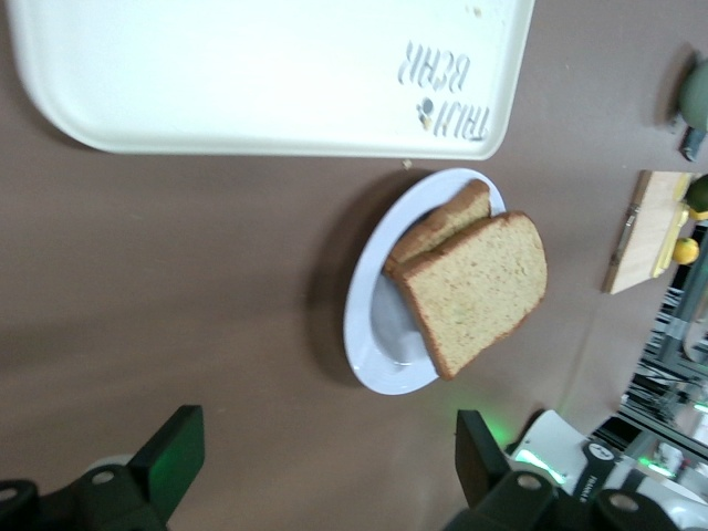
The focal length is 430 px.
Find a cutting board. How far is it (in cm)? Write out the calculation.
Location: (657, 212)
Edges: (634, 284), (670, 172)
Size in the image = √((670 - 634)² + (284 - 172)²) = 118 px
Actual size ≈ 23.6 cm
Distance from the camera = focal length × actual size / size in the image = 430 × 23.6 / 118 = 86.0 cm
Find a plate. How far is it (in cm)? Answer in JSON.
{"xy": [389, 360], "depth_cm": 39.8}
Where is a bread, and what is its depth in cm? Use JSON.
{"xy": [470, 290], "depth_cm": 36.7}
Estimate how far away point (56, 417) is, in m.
0.247
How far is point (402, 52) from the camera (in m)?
0.319
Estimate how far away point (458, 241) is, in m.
0.357
